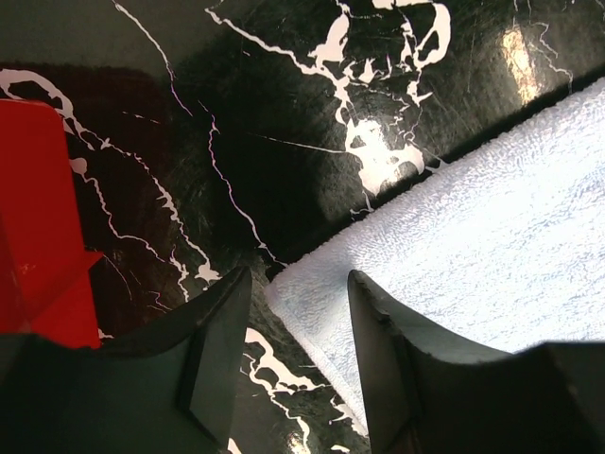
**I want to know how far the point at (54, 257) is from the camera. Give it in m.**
0.123 meters

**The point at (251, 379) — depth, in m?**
0.191 meters

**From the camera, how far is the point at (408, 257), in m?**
0.160 meters

